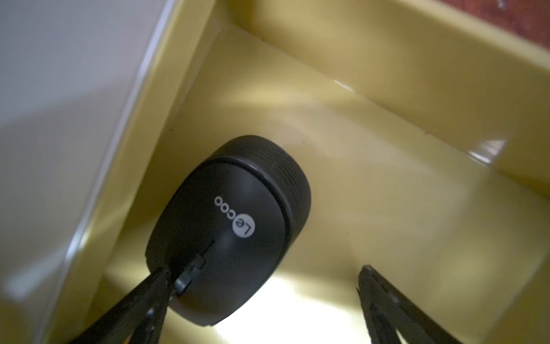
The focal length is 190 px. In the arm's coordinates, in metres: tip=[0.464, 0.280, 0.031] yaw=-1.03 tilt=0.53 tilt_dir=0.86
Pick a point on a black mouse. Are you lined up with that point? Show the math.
Black mouse: at (229, 238)
Where the gripper would land: (267, 279)
Error right in the picture ~ -0.016 m
Error up in the picture ~ 0.020 m
Picture right, in the arm's axes = (cos(yaw), sin(yaw)) = (cos(-1.03), sin(-1.03)) = (0.515, -0.857)
Picture up, in the arm's axes = (-sin(yaw), cos(yaw)) = (0.857, 0.515)
Move = error right * picture right + error up * picture up = -0.016 * (0.515, -0.857) + 0.020 * (0.857, 0.515) = (0.009, 0.024) m
New position = tip + move = (0.464, 0.280) + (0.009, 0.024) = (0.473, 0.304) m
Length of the move = sqrt(0.009**2 + 0.024**2) = 0.026 m
Lined up (within 0.02 m)? 0.026 >= 0.02, so no
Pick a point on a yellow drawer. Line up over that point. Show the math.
Yellow drawer: at (417, 208)
Where the gripper would land: (267, 279)
Error right in the picture ~ 0.075 m
Error up in the picture ~ 0.032 m
Picture right, in the arm's axes = (cos(yaw), sin(yaw)) = (cos(-1.03), sin(-1.03)) = (0.515, -0.857)
Picture up, in the arm's axes = (-sin(yaw), cos(yaw)) = (0.857, 0.515)
Move = error right * picture right + error up * picture up = 0.075 * (0.515, -0.857) + 0.032 * (0.857, 0.515) = (0.066, -0.048) m
New position = tip + move = (0.464, 0.280) + (0.066, -0.048) = (0.530, 0.232) m
Length of the move = sqrt(0.066**2 + (-0.048)**2) = 0.082 m
Lined up before the move (within 0.02 m)? 0.082 >= 0.02, so no
